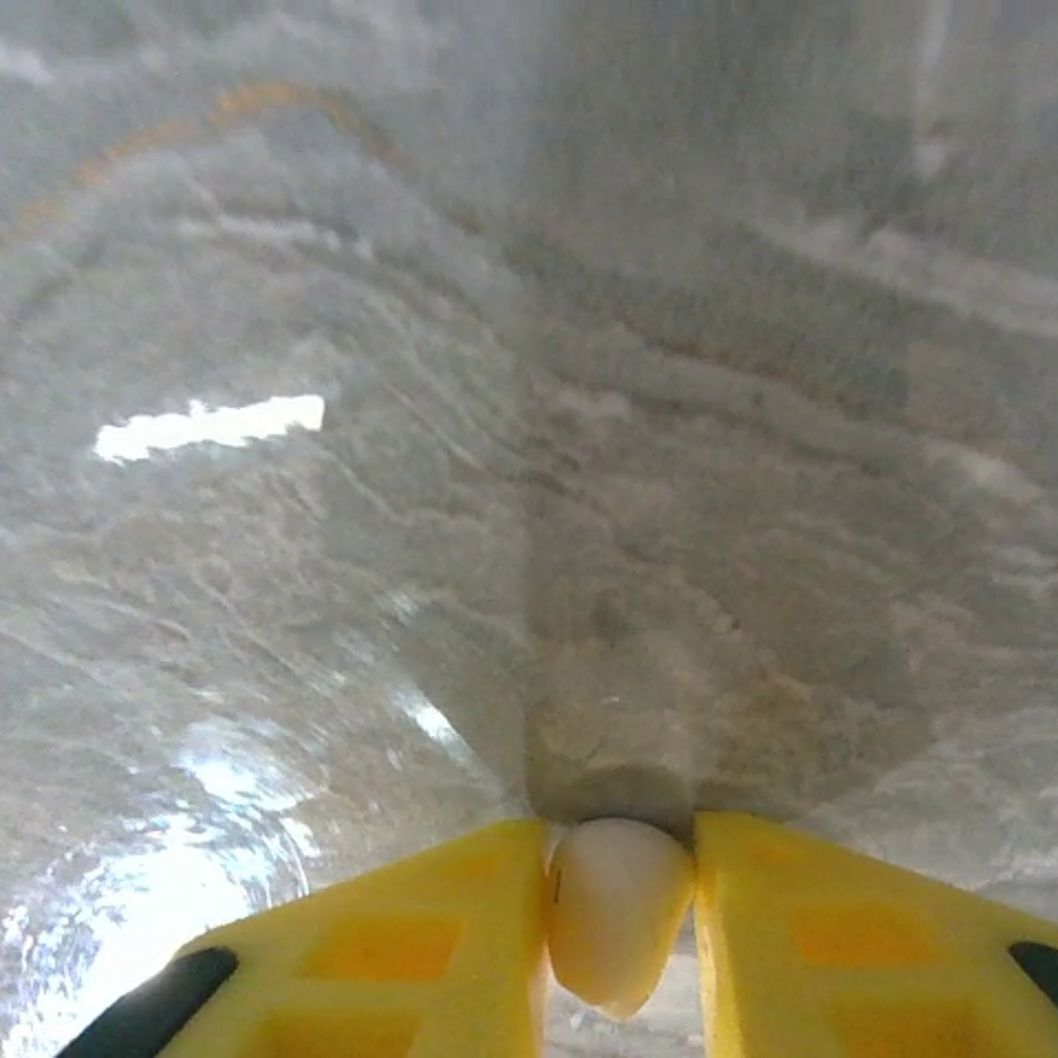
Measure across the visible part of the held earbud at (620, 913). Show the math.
Actual span ≈ 2.0 cm
Opposite edges: (617, 1017), (624, 819)
Apparent span = √((624 - 617)² + (1017 - 819)²) = 198 px
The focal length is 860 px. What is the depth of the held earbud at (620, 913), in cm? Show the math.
Depth = focal length × actual span / apparent span = 860 × 2.0 / 198 = 8.7 cm
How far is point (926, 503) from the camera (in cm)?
6.5
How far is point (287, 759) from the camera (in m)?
0.085
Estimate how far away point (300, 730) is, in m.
0.082
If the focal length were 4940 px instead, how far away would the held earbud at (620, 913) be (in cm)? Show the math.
Depth = focal length × actual span / apparent span = 4940 × 2.0 / 198 = 49.9 cm
